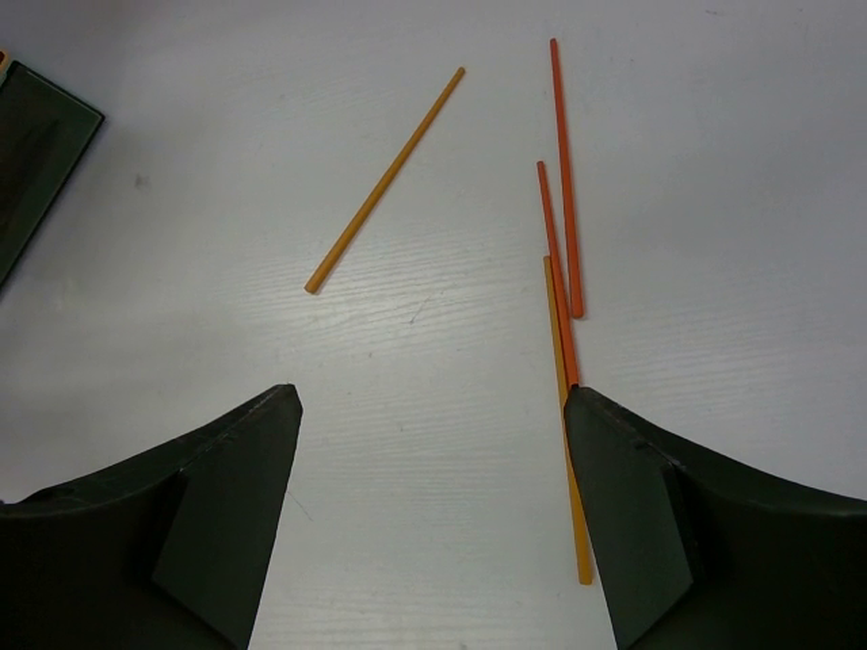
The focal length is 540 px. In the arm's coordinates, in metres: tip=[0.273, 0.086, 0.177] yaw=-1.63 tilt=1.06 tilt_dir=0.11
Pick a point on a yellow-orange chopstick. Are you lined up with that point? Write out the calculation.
Yellow-orange chopstick: at (323, 270)
Going straight down, the gripper lands at: (520, 410)
Gap right in the picture ≈ -0.132 m
Gap up in the picture ≈ 0.097 m
Picture right, in the arm's axes = (cos(yaw), sin(yaw)) = (cos(-1.63), sin(-1.63)) = (-0.059, -0.998)
Picture up, in the arm's axes = (-sin(yaw), cos(yaw)) = (0.998, -0.059)
Move = gap right × picture right + gap up × picture up = -0.132 × (-0.059, -0.998) + 0.097 × (0.998, -0.059) = (0.105, 0.126) m
New position = tip + move = (0.273, 0.086) + (0.105, 0.126) = (0.378, 0.212) m
Length of the move = √(0.105² + 0.126²) = 0.164 m
Lined up (within 0.02 m)? 0.164 ≥ 0.02, so no
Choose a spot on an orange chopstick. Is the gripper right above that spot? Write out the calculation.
Orange chopstick: at (571, 215)
Going straight down, the gripper lands at: (520, 410)
Gap right in the picture ≈ 0.035 m
Gap up in the picture ≈ 0.116 m
Picture right, in the arm's axes = (cos(yaw), sin(yaw)) = (cos(-1.63), sin(-1.63)) = (-0.059, -0.998)
Picture up, in the arm's axes = (-sin(yaw), cos(yaw)) = (0.998, -0.059)
Move = gap right × picture right + gap up × picture up = 0.035 × (-0.059, -0.998) + 0.116 × (0.998, -0.059) = (0.114, -0.042) m
New position = tip + move = (0.273, 0.086) + (0.114, -0.042) = (0.387, 0.044) m
Length of the move = √(0.114² + (-0.042)²) = 0.121 m
Lined up (within 0.02 m)? 0.121 ≥ 0.02, so no
